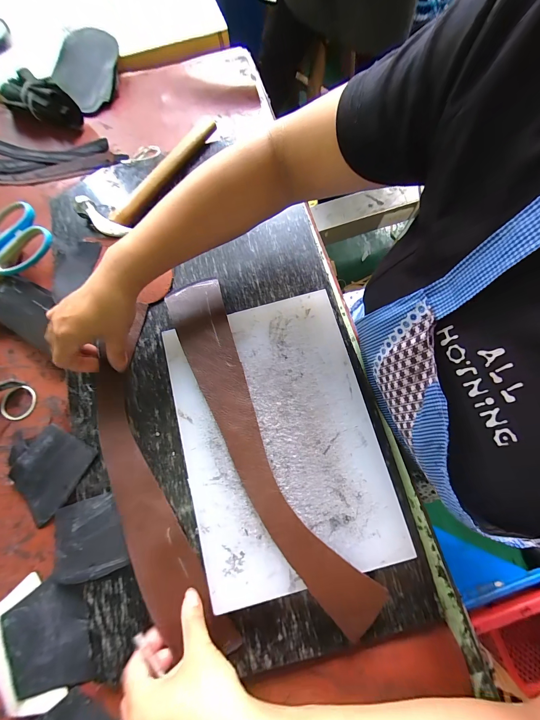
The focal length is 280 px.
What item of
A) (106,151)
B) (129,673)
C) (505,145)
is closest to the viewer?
(505,145)

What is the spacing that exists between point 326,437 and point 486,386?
0.153 metres

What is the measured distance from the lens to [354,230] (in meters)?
0.990

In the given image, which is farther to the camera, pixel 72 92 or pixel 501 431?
pixel 72 92

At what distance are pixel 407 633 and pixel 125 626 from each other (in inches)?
11.32

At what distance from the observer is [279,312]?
0.337m

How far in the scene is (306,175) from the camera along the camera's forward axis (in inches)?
10.93

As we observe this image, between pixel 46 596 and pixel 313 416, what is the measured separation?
347 mm

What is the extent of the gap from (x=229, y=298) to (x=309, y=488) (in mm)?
247

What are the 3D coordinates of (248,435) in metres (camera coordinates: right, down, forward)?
(-0.023, 0.080, 0.303)

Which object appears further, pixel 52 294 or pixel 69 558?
pixel 52 294

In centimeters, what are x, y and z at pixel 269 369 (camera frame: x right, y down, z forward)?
(-0.1, 1.1, 32.2)

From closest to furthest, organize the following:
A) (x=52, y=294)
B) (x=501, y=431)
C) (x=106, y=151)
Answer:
(x=501, y=431) < (x=52, y=294) < (x=106, y=151)

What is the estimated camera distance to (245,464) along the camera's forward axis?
11.63 inches

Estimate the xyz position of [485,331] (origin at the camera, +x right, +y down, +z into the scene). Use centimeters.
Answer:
(14.6, -1.9, 19.2)

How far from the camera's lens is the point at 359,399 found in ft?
1.018

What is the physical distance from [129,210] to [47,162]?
0.670 ft

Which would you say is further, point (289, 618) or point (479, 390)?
point (289, 618)

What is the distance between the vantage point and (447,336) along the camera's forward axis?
0.214 m

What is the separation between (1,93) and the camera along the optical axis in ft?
1.528

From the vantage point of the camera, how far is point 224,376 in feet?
1.040

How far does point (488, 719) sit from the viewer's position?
0.190 metres

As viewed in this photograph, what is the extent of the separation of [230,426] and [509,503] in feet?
0.795
